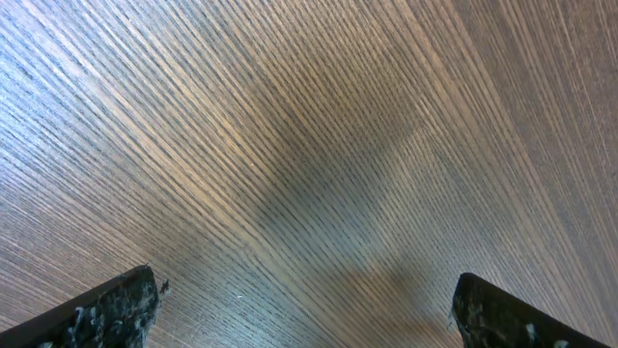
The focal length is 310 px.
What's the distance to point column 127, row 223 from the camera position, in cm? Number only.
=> 13.0
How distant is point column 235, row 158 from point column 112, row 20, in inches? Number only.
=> 2.4
